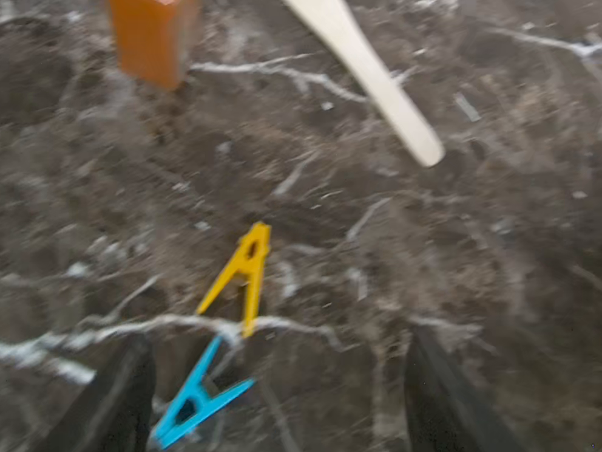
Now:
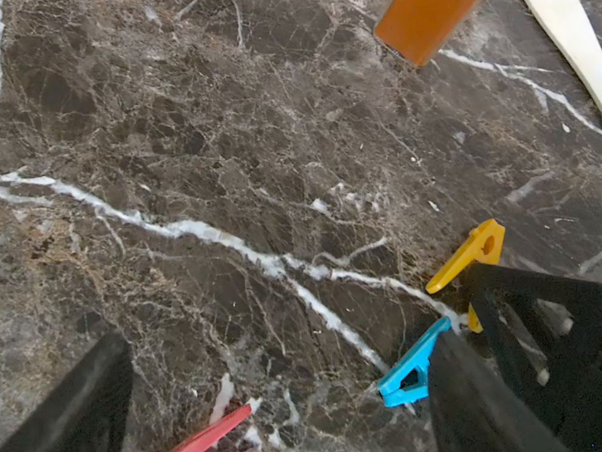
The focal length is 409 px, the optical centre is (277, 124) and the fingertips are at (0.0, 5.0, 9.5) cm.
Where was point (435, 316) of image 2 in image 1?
[211, 336]
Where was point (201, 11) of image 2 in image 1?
out of view
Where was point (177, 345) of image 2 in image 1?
out of view
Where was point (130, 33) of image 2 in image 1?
out of view
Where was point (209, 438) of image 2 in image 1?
out of view
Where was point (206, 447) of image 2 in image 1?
out of view
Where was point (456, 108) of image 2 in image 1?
[218, 120]
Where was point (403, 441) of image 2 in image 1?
out of view
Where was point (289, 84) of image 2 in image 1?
[32, 150]
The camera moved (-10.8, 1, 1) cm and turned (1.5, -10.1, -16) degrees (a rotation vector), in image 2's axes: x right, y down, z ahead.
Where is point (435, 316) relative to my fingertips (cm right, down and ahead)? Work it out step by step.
In image 1: (211, 336)
Lens distortion: small
Corrected for the turn = (211, 336) rotated by (-1.5, 10.1, 16) degrees = (226, 328)
Shift in x = 226 - 435 = -209 px
Pixels from centre = 226 - 277 = -51 px
Depth = (focal length × move right - pixels from centre × move ahead) / shift = (409 × (-10.8) - (-51) × 1) / (-209) = (-4417.2 - (-51)) / (-209) = -4366.2 / (-209) = 20.9 cm
Right of the camera ≈ 8.1 cm
Down from the camera ≈ 9.2 cm
Offset = (right, down, depth) - fingertips = (8.1, 9.2, 20.9) - (0.0, 5.0, 9.5) = (8.1, 4.2, 11.4) cm
Is that point where the fingertips would close? no
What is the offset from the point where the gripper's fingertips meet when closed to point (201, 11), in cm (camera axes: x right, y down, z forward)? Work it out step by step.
In image 1: out of view, so can't triangulate
Depth ≈ 26.4 cm
Right of the camera ≈ -4.9 cm
Down from the camera ≈ -6.8 cm
Offset = (right, down, depth) - fingertips = (-4.9, -6.8, 26.4) - (0.0, 5.0, 9.5) = (-4.9, -11.8, 16.9) cm
Is that point where the fingertips would close? no
